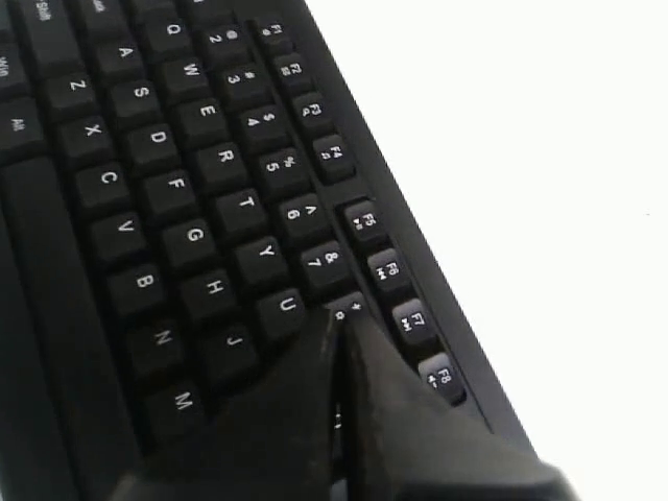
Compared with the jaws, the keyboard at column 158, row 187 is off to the left.
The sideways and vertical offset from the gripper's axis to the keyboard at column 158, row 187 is 6cm to the left and 3cm up.
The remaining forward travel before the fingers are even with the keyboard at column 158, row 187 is 6cm.
